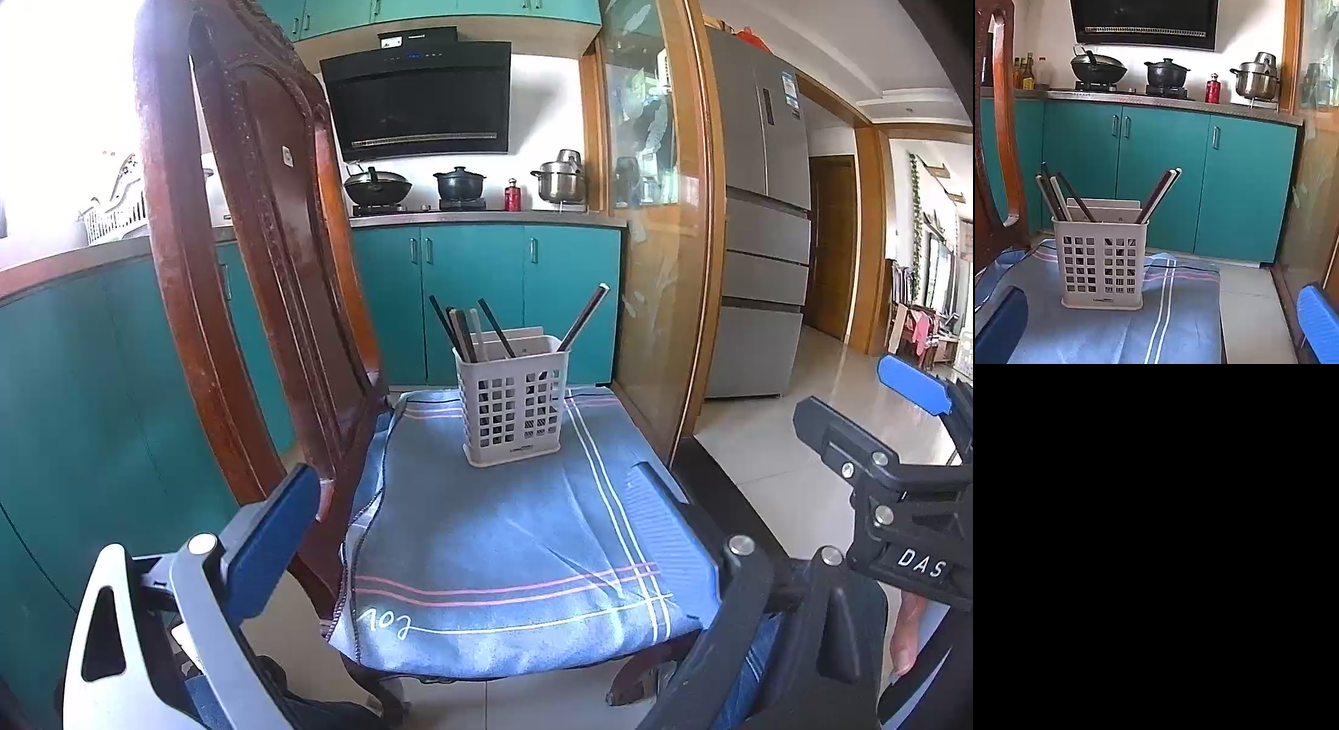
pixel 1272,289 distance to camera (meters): 1.41
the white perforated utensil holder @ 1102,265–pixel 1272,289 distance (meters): 1.19
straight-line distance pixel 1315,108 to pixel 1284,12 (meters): 0.94
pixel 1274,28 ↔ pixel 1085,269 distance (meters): 1.96
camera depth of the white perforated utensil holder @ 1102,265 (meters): 0.48
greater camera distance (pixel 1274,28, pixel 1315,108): pixel 1274,28
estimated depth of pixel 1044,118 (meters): 1.61
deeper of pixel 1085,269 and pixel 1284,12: pixel 1284,12
